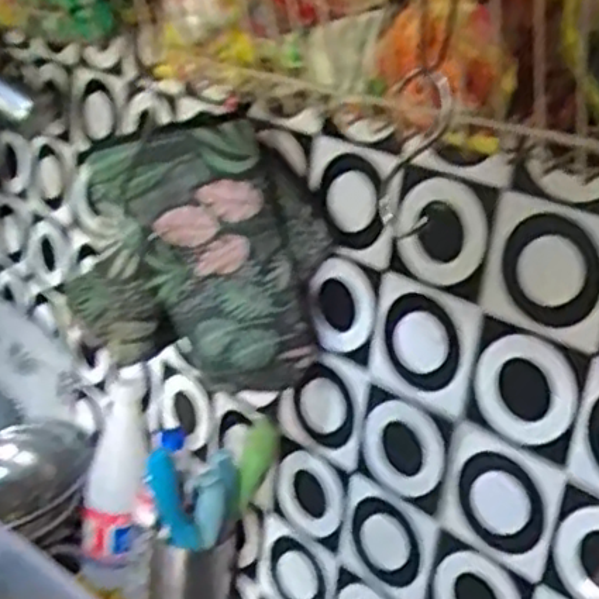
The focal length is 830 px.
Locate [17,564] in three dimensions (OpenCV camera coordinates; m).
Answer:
(-0.307, 0.290, 0.945)

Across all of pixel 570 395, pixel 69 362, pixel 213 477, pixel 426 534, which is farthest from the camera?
pixel 69 362

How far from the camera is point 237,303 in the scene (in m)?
0.743

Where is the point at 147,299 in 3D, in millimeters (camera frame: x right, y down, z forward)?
(-131, 0, 734)

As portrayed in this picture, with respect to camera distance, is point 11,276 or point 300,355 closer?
point 300,355

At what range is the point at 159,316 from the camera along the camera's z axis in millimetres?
744

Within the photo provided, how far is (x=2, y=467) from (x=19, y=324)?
0.700 ft

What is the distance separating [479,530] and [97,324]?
0.382 m

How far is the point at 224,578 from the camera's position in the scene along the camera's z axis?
3.101 ft

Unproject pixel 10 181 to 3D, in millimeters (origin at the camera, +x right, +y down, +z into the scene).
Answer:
(-411, -169, 1220)

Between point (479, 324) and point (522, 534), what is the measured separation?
0.573ft

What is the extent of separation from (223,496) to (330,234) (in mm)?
300

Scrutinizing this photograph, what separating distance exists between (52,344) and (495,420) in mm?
719

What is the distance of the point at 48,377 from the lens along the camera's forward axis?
1231 mm

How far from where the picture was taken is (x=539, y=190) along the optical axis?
24.25 inches

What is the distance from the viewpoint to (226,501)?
864 mm

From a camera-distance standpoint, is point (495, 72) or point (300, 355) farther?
point (300, 355)

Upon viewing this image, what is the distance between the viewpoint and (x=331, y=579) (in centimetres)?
85.1

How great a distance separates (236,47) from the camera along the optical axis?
609 mm

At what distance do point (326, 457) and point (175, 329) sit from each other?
0.201 metres

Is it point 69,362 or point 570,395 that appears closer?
point 570,395

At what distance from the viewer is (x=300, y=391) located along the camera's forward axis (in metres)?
0.825

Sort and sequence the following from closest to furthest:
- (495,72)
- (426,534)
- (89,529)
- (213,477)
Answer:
(495,72)
(426,534)
(213,477)
(89,529)
